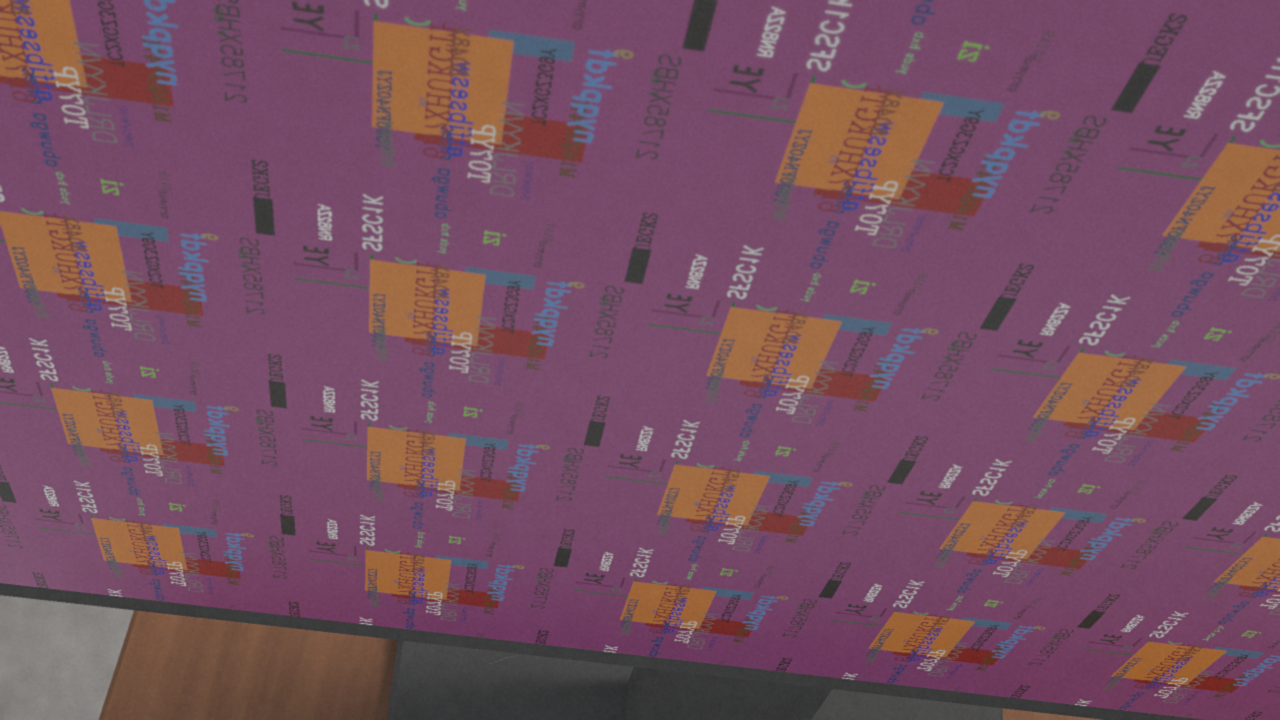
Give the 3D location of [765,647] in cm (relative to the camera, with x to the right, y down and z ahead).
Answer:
(3.5, 8.1, 50.2)

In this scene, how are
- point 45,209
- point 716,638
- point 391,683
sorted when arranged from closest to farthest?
point 45,209 < point 716,638 < point 391,683

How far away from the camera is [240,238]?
33.7cm

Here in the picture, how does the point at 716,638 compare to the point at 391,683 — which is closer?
the point at 716,638

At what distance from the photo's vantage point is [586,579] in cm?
46.8

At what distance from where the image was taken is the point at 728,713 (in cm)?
58.2

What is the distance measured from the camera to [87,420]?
16.04 inches

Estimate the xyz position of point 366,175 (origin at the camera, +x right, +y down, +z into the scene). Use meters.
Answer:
(-0.048, -0.033, 0.317)

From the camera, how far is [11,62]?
29.6cm

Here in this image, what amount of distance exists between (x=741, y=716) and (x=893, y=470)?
205 mm

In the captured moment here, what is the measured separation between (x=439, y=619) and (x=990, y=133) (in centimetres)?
25.9

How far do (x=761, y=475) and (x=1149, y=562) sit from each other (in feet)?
0.337

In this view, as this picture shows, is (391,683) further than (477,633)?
Yes

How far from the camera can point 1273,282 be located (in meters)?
0.327

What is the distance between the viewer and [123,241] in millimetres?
341

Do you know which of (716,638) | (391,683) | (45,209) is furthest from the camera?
(391,683)

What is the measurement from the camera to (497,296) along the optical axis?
0.349 meters

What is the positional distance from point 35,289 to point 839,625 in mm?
232

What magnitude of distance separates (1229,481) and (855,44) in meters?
0.171

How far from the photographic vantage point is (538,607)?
48.7 cm

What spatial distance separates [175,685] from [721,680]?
198mm

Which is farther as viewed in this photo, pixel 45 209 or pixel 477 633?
pixel 477 633

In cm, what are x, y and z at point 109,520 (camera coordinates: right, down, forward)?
(-13.5, 4.1, 45.6)
